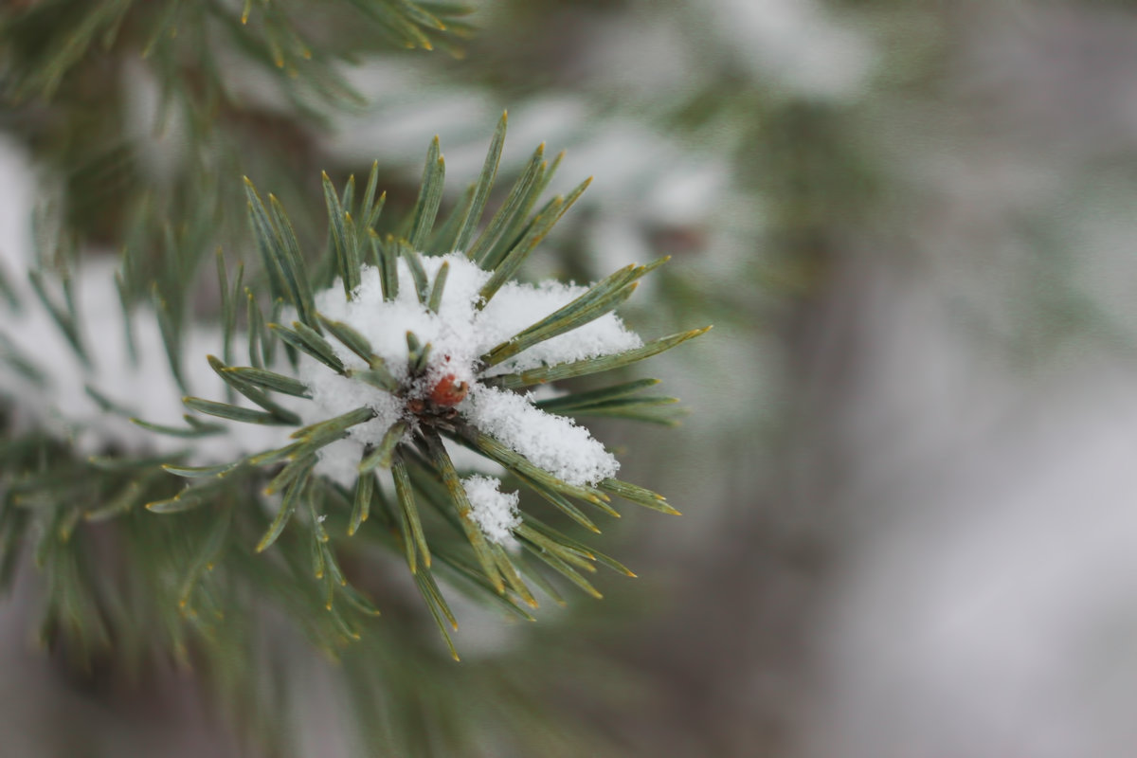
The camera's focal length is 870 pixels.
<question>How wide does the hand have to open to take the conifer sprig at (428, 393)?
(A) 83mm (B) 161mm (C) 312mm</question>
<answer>A</answer>
